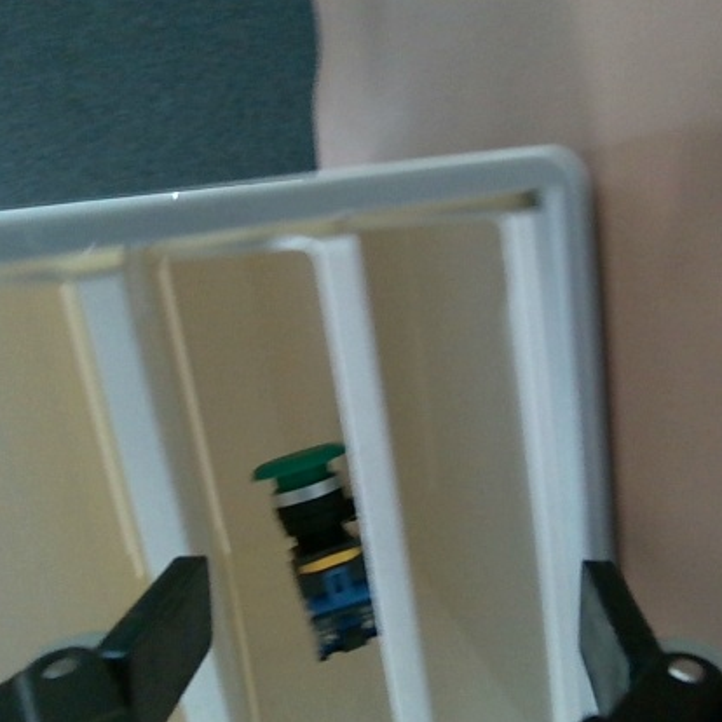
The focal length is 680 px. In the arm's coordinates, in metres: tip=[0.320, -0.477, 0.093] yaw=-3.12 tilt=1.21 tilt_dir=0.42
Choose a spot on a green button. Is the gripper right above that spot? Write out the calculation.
Green button: pixel (309, 539)
Going straight down, the gripper lands at: (720, 494)
Offset right in the image ≈ -0.096 m
Offset up in the image ≈ -0.059 m
Image right, in the arm's axes = (cos(yaw), sin(yaw)) = (cos(-3.12), sin(-3.12)) = (-1.000, -0.022)
Image up, in the arm's axes = (-sin(yaw), cos(yaw)) = (0.022, -1.000)
Move = offset right × image right + offset up × image up = -0.096 × (-1.000, -0.022) + (-0.059) × (0.022, -1.000) = (0.095, 0.061) m
New position = tip + move = (0.320, -0.477) + (0.095, 0.061) = (0.415, -0.416) m
Length of the move = √(0.095² + 0.061²) = 0.113 m
Lined up (within 0.02 m)? 0.113 ≥ 0.02, so no
